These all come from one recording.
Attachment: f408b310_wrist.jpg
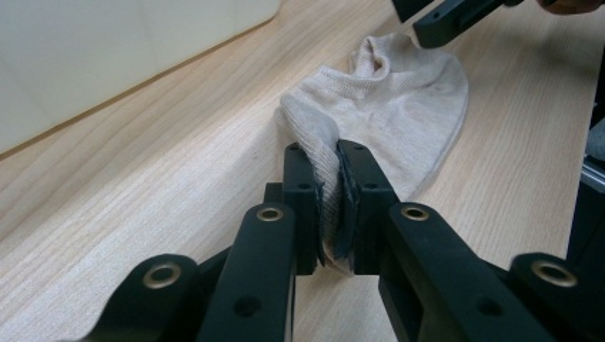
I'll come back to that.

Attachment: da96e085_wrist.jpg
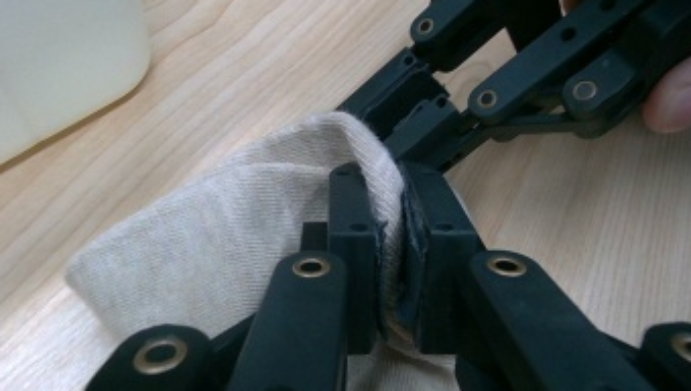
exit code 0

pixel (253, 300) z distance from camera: 100 millimetres
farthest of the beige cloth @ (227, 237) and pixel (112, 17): pixel (112, 17)
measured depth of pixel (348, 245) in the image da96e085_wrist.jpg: 78 millimetres
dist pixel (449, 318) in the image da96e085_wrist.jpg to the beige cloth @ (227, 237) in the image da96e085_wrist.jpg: 54 millimetres
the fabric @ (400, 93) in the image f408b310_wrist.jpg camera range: 188 millimetres
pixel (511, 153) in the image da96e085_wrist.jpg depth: 172 millimetres
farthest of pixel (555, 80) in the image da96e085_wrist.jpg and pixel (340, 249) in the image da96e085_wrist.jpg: pixel (555, 80) in the image da96e085_wrist.jpg
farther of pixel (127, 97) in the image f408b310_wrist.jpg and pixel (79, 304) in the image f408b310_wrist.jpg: pixel (127, 97) in the image f408b310_wrist.jpg
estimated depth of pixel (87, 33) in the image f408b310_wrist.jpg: 131 millimetres
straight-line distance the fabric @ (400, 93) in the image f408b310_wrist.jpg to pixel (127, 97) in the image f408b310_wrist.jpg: 156 millimetres
